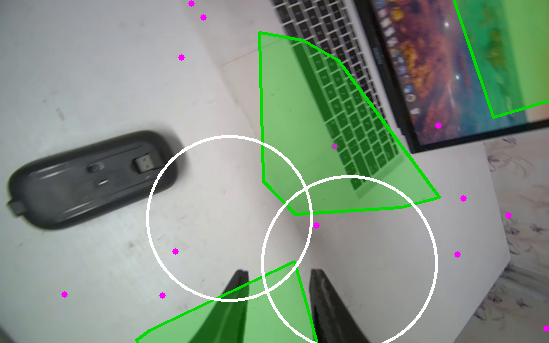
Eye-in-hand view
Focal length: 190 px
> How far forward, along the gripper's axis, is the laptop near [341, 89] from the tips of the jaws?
approximately 216 mm
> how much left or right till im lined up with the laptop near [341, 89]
86 mm to the right
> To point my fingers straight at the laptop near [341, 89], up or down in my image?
up
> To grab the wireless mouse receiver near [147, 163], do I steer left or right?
left
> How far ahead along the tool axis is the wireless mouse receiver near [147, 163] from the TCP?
approximately 93 mm
